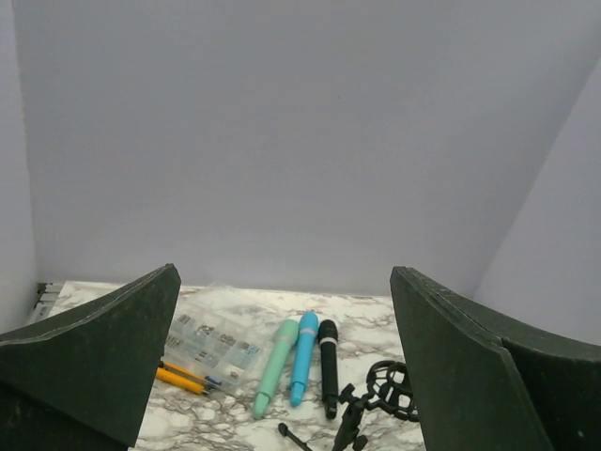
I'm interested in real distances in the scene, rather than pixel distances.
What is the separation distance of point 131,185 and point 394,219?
62.6 cm

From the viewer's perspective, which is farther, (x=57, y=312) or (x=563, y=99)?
(x=563, y=99)

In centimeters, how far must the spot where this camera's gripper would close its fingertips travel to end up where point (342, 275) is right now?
86.1

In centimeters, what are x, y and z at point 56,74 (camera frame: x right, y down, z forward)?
(-42.4, -26.8, 62.7)

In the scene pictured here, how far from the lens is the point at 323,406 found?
0.67m

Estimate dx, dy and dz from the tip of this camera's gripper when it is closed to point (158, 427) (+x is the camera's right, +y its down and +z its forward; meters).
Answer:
(-0.215, 0.282, 0.406)

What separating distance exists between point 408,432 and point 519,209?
72.3 cm

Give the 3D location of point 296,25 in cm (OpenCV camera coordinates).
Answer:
(-1.3, -38.2, 68.4)

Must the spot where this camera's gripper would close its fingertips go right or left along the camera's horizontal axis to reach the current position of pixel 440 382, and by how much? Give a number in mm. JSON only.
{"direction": "right", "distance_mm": 43}

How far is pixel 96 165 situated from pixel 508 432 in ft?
2.61

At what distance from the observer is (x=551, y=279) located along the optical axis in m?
0.95

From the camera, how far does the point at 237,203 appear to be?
2.698 ft

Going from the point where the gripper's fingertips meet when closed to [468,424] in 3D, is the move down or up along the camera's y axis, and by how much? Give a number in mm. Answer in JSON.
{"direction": "down", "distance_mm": 25}

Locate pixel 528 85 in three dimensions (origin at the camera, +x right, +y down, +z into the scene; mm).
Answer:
(536, -345, 866)

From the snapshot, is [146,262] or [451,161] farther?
[451,161]

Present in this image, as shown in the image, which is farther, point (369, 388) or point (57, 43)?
point (57, 43)

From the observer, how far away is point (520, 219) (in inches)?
41.33

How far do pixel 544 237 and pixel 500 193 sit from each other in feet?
0.54

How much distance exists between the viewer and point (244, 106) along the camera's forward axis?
2.392 ft

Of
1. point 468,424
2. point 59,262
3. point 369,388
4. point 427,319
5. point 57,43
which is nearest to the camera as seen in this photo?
point 468,424

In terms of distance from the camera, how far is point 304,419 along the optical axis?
630 mm

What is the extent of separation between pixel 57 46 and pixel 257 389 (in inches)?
26.45

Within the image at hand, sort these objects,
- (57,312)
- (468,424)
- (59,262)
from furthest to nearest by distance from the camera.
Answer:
(59,262), (57,312), (468,424)

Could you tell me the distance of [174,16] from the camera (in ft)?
2.07

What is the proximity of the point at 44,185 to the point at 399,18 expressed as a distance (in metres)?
0.77

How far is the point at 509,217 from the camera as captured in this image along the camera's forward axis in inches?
41.57

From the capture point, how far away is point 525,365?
62mm
